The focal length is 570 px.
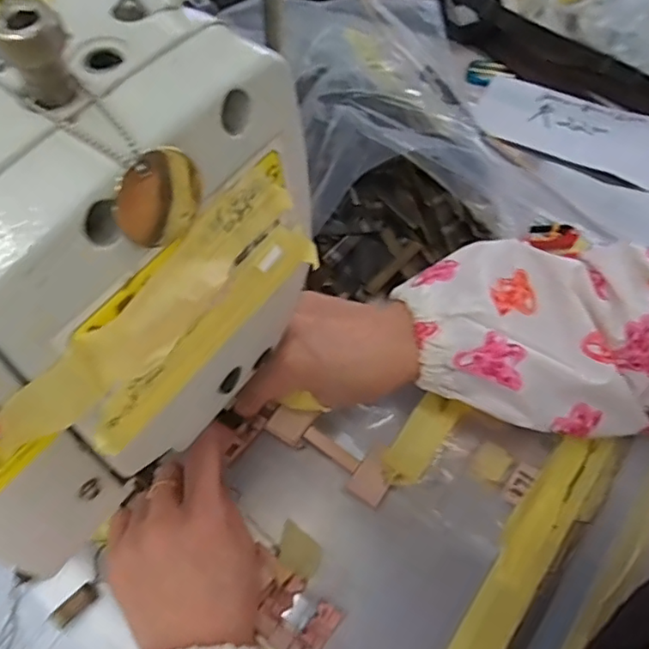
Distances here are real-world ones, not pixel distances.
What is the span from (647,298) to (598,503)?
0.124m

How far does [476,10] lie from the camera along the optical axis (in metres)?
0.542

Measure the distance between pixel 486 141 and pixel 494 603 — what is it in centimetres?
36.8

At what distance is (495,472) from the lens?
0.358 metres

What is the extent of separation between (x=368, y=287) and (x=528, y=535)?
183mm

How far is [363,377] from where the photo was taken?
32.0cm

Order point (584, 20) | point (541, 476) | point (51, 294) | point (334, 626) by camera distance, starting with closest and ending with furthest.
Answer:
1. point (51, 294)
2. point (334, 626)
3. point (541, 476)
4. point (584, 20)

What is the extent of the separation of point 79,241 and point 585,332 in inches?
10.59

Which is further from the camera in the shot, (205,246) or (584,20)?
(584,20)

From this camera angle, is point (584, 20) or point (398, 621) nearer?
point (398, 621)

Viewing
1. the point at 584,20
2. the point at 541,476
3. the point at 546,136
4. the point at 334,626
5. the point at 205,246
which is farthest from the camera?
the point at 584,20

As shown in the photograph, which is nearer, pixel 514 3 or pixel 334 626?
pixel 334 626

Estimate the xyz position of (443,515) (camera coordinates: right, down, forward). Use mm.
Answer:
(70, 114, 344)

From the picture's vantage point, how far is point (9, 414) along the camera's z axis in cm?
13.4

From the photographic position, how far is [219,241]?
0.167 meters

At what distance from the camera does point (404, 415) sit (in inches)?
14.39

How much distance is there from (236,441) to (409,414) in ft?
0.362

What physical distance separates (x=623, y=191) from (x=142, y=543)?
0.454 meters

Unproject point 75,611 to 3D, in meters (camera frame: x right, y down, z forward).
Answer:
(-0.137, 0.159, 0.300)

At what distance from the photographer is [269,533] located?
0.334 m

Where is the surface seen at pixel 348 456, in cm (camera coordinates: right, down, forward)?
(1.4, 8.2, 35.5)

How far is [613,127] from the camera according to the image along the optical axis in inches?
20.61

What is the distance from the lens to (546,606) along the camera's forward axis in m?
0.320
